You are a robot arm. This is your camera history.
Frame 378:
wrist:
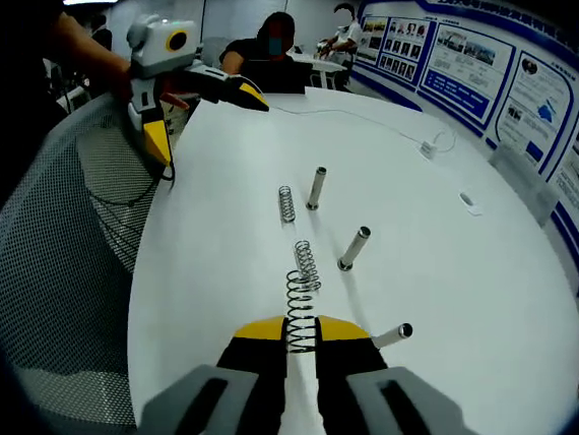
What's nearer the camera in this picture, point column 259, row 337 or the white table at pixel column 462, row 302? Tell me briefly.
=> Should be point column 259, row 337.
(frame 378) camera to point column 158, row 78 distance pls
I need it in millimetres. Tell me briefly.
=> Its depth is about 172mm.
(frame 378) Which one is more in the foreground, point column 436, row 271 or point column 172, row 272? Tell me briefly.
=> Point column 172, row 272 is nearer.
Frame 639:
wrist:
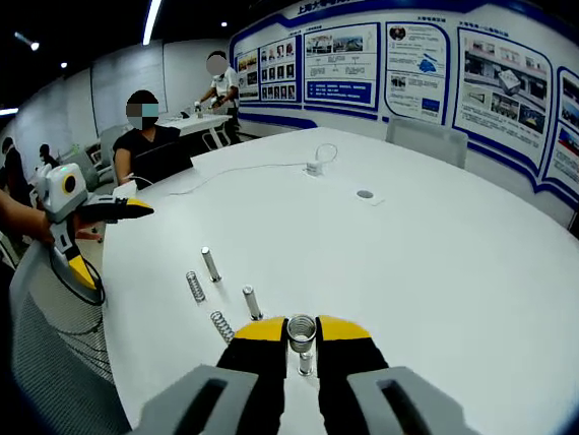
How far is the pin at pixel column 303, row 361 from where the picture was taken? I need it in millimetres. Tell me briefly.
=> Close to 158mm.
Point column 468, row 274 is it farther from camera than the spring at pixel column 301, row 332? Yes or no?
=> Yes.
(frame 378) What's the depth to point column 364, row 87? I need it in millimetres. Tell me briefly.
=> Approximately 3357mm.
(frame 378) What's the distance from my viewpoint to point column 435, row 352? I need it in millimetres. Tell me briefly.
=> That's 153mm.
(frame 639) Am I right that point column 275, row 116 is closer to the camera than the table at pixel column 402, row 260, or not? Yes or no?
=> No.
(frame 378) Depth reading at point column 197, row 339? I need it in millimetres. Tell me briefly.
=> The camera is 151mm from point column 197, row 339.
